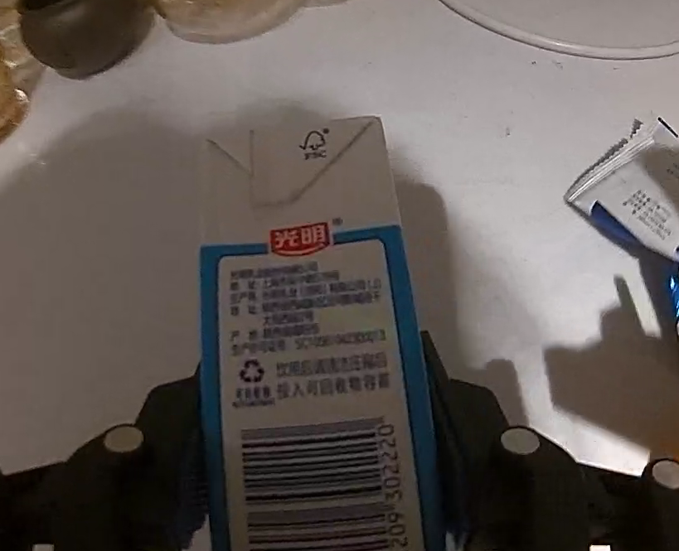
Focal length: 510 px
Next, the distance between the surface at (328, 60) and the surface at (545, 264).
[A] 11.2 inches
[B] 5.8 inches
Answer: [B] 5.8 inches
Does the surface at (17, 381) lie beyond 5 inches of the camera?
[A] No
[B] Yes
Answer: [B] Yes
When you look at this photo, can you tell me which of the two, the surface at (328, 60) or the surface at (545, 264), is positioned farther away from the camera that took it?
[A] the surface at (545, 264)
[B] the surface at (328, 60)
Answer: [B] the surface at (328, 60)
